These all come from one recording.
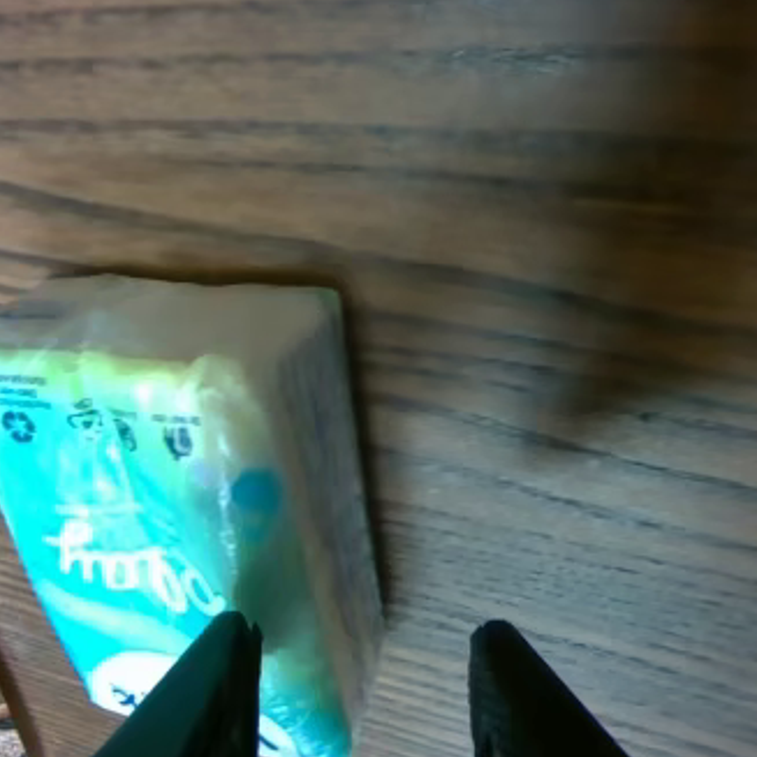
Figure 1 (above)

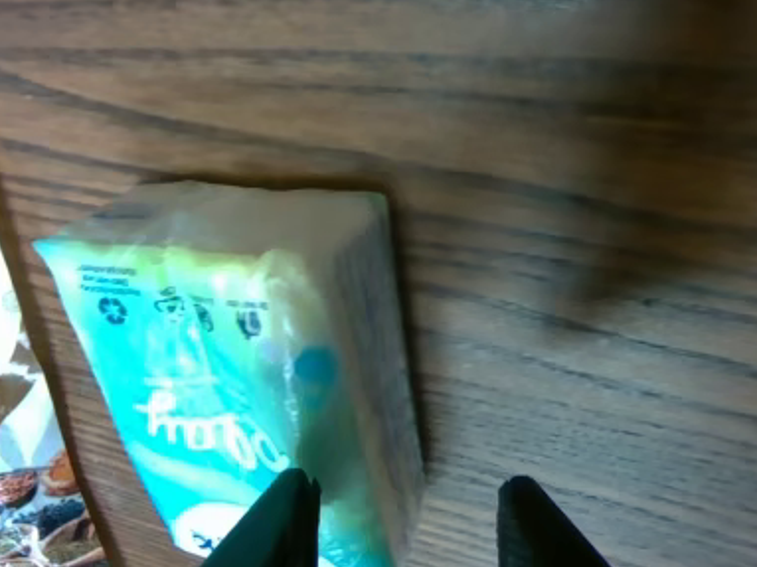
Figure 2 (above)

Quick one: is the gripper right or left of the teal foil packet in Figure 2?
Right.
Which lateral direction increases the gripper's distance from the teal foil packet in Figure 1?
Right.
